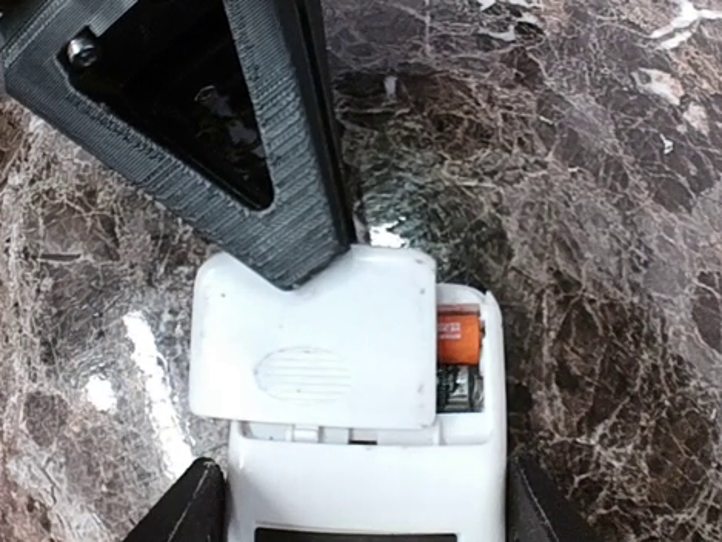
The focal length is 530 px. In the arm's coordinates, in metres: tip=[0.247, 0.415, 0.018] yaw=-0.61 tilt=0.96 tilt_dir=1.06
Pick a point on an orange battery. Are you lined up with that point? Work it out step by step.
Orange battery: pixel (459, 324)
Where the gripper would land, going straight down: (363, 486)
Gap right in the picture ≈ 0.020 m
Gap up in the picture ≈ 0.031 m
Picture right, in the arm's axes = (cos(yaw), sin(yaw)) = (cos(-0.61), sin(-0.61)) = (0.820, -0.573)
Picture up, in the arm's axes = (-sin(yaw), cos(yaw)) = (0.573, 0.820)
Move = gap right * picture right + gap up * picture up = 0.020 * (0.820, -0.573) + 0.031 * (0.573, 0.820) = (0.034, 0.014) m
Goal = tip + move = (0.247, 0.415) + (0.034, 0.014) = (0.281, 0.429) m
Distance to move = sqrt(0.034^2 + 0.014^2) = 0.037 m
Lined up (within 0.02 m)? 0.037 >= 0.02, so no
